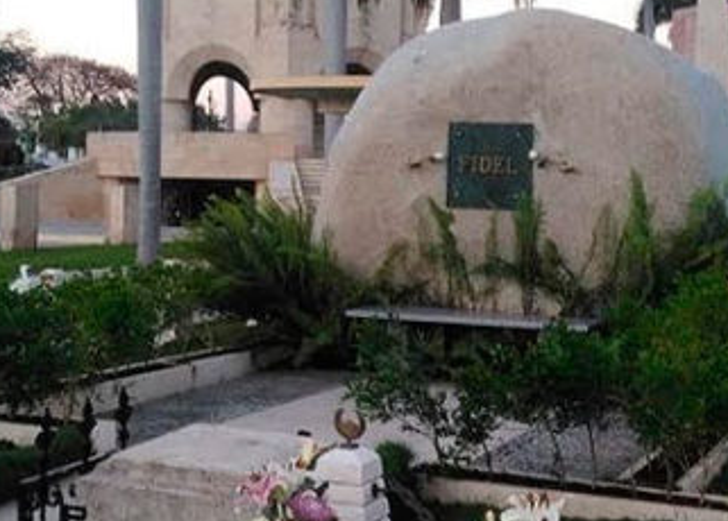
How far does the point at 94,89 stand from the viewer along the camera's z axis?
2975 inches

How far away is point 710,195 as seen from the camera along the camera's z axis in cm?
1056

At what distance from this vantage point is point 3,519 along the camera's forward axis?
23.4 feet

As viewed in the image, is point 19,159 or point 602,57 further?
point 19,159

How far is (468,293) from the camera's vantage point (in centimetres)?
1137

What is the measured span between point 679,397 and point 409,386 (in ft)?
4.77

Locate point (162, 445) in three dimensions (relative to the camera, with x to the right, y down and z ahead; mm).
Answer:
(-771, 703, 4785)

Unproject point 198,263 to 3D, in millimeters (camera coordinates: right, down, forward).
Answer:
(-1600, 30, 12014)

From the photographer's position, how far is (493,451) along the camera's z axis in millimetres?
8266

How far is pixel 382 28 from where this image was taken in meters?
42.1

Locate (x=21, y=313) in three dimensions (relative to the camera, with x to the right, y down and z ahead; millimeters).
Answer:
(-2334, 362, 8467)

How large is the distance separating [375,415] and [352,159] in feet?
16.0

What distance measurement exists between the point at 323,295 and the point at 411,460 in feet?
14.8

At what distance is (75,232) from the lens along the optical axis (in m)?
32.2

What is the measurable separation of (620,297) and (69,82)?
68.5 m

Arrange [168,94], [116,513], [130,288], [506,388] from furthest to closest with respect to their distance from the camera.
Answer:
1. [168,94]
2. [130,288]
3. [506,388]
4. [116,513]

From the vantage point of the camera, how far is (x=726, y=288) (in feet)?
28.1

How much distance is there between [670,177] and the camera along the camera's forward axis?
11002 mm

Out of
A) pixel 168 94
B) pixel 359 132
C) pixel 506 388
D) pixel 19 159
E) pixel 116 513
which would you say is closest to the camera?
pixel 116 513

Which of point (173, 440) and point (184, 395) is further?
point (184, 395)

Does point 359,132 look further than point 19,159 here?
No

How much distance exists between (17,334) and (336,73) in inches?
571

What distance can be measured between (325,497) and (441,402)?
3.40 m
